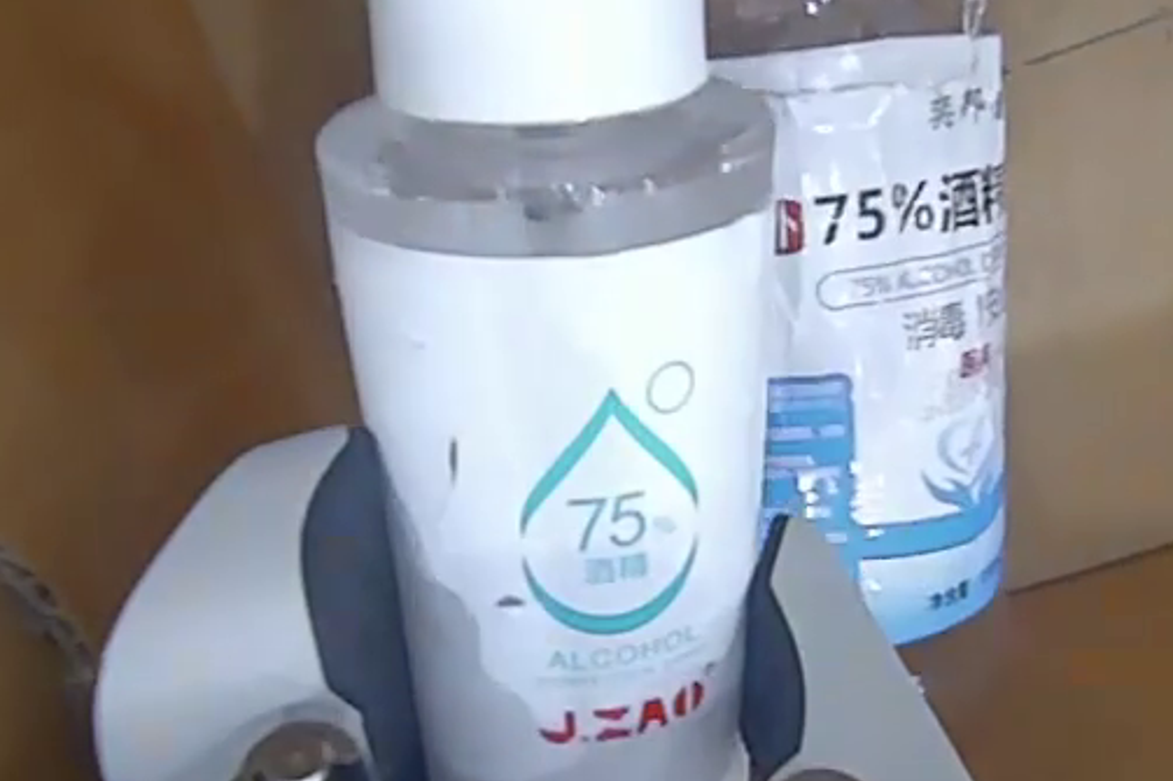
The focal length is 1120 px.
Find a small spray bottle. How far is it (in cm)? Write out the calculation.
Position in the image: (542, 190)
Endpoints: (323, 174), (766, 110)
Size in the image = sqrt((766 - 323)^2 + (174 - 110)^2) = 448 px
Actual size: about 3.8 cm
Depth = focal length * actual size / size in the image = 1120 * 3.8 / 448 = 9.5 cm
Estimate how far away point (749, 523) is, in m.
0.114
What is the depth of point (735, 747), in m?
0.127
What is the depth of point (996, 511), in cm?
18.7
